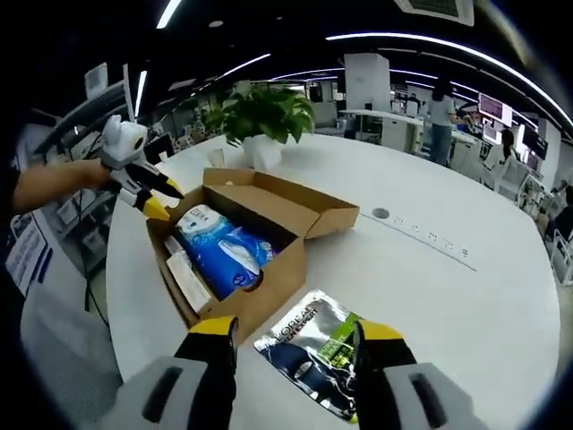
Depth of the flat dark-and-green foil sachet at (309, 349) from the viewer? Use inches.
~7.7in.

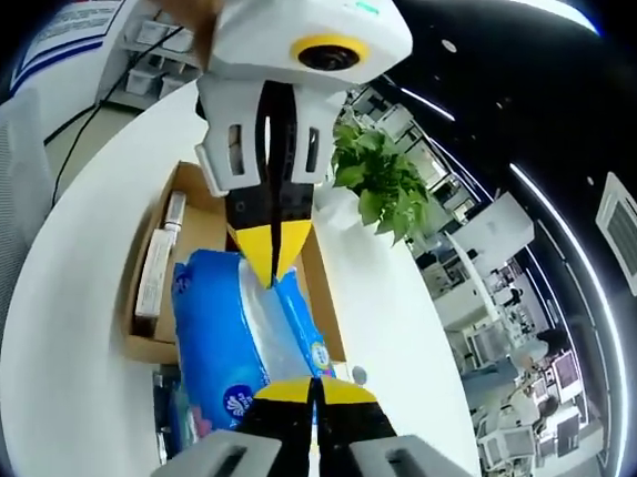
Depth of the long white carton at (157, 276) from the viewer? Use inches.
~8.3in.

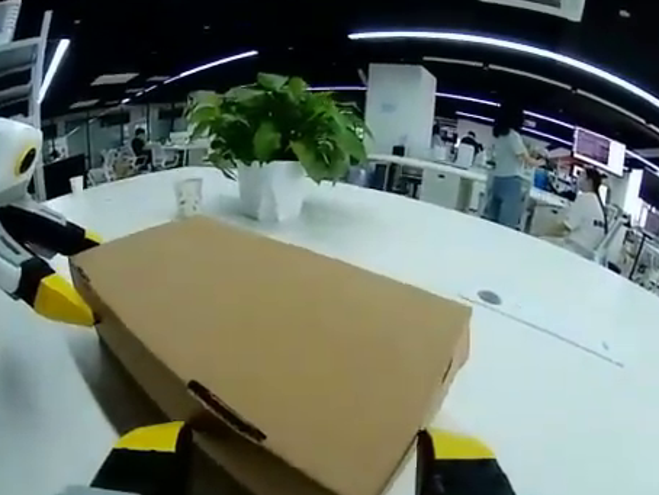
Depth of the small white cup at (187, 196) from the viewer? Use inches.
~24.5in.

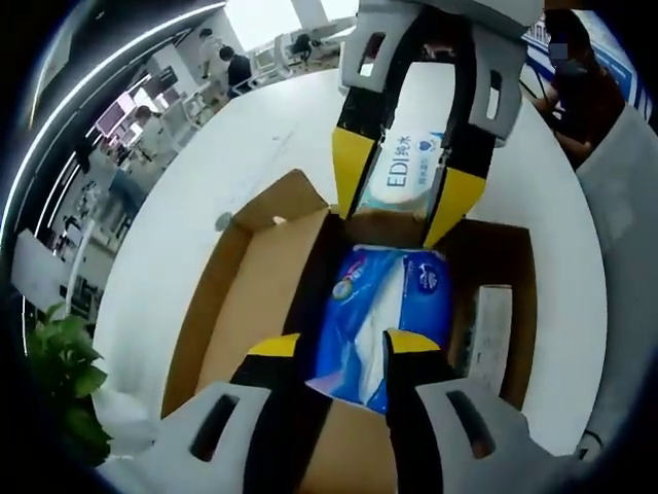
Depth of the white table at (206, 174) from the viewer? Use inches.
~17.7in.

